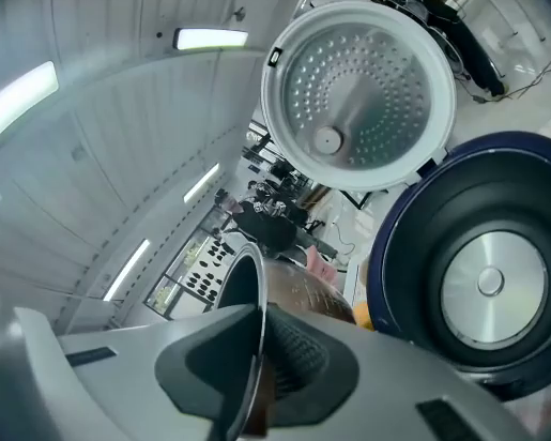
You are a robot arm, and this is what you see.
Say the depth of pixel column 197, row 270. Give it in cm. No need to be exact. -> 391 cm.
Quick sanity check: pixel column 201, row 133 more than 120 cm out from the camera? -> Yep.
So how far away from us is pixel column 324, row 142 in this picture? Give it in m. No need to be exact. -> 0.23 m.
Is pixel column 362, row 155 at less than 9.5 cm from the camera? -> Nope.
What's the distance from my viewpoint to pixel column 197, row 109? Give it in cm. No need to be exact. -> 217 cm.
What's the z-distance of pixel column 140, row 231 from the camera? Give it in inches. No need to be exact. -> 95 in.
